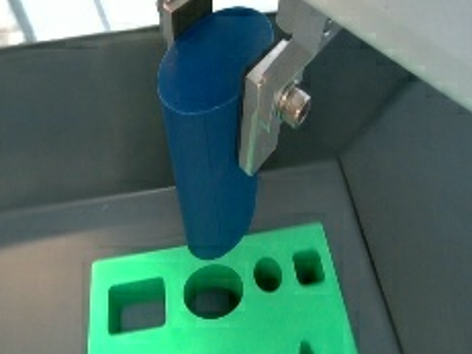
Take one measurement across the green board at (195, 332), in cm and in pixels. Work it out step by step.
Real size ≈ 23.0 cm
Edges: (88, 332), (350, 332)
Apparent size = 350 - 88 = 262 px
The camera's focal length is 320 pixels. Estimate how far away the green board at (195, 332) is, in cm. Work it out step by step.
Depth = focal length × real size / apparent size = 320 × 23.0 / 262 = 28.1 cm
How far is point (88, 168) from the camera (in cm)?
37.3
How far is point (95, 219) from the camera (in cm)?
38.3
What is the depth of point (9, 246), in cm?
37.0
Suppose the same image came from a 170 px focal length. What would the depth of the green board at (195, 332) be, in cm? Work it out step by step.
Depth = focal length × real size / apparent size = 170 × 23.0 / 262 = 14.9 cm
